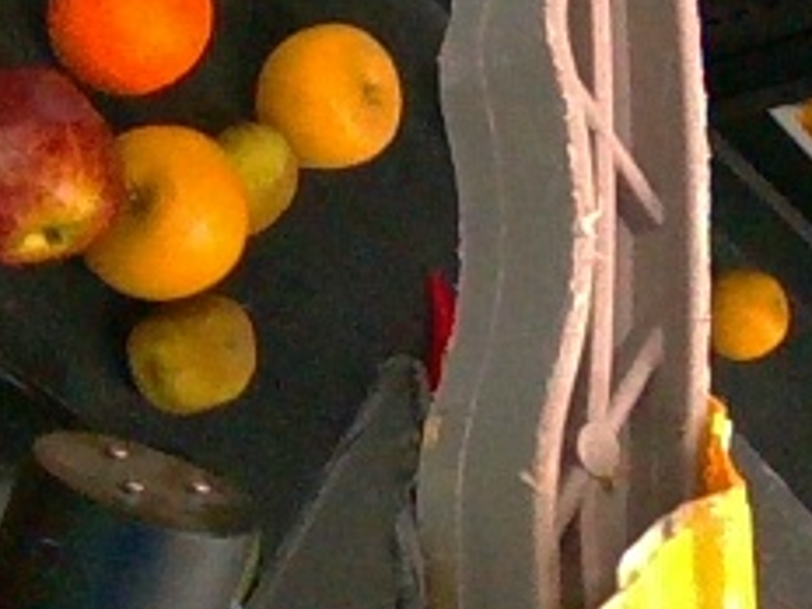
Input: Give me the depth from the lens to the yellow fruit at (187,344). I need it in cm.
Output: Approximately 66.4 centimeters.
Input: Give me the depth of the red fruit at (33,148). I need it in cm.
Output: Approximately 59.1 centimeters.
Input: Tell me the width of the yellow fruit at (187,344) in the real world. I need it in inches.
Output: Approximately 2.4 inches.
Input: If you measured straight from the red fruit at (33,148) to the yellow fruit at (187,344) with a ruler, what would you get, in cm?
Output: Approximately 13.2 centimeters.
